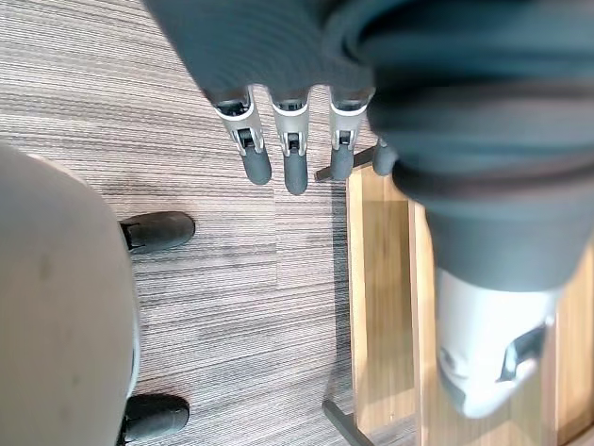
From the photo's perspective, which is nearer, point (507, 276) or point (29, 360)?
point (507, 276)

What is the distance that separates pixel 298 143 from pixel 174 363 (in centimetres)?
52.1

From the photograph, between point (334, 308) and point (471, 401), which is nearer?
point (471, 401)

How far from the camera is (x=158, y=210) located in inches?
19.89

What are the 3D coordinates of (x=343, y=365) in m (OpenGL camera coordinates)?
(0.111, -0.339, -0.664)

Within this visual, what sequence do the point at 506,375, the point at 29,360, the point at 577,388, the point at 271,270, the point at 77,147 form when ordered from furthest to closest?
the point at 271,270
the point at 77,147
the point at 577,388
the point at 29,360
the point at 506,375

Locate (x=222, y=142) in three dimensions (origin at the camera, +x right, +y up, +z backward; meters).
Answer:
(-0.140, 0.152, -0.550)

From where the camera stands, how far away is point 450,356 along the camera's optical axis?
70 millimetres

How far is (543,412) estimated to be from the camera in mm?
271

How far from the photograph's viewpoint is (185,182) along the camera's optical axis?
1.715 ft

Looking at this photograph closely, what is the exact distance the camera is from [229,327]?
0.553m

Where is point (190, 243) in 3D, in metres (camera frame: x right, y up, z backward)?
(-0.194, -0.038, -0.525)

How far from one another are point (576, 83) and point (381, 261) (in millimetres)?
566

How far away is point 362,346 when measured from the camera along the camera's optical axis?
563 millimetres

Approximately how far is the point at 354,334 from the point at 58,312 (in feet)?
1.730

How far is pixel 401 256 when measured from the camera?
59.8cm

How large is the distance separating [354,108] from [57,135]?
52.8 cm

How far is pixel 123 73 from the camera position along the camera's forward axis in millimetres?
487

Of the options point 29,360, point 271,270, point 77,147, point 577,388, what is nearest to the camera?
point 29,360

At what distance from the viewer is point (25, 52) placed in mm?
437

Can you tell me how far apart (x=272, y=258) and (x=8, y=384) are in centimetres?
50.1

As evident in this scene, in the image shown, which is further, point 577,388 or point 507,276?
point 577,388

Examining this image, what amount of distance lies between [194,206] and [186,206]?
0.014 metres
